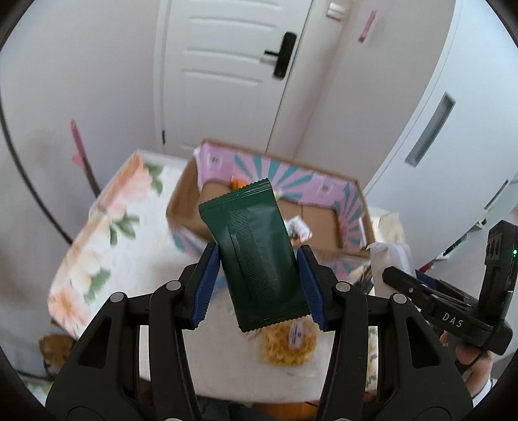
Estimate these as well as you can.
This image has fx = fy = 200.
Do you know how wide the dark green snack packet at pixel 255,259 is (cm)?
Approx. 4.4 cm.
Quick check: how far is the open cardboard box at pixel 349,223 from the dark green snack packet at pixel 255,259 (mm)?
Approx. 302 mm.
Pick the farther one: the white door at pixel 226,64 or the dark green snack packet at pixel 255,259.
The white door.
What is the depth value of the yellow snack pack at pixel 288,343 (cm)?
Approx. 21.7 cm.
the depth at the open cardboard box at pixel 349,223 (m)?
Approx. 0.357 m.
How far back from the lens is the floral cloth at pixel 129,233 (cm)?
Approx. 30.0 cm.
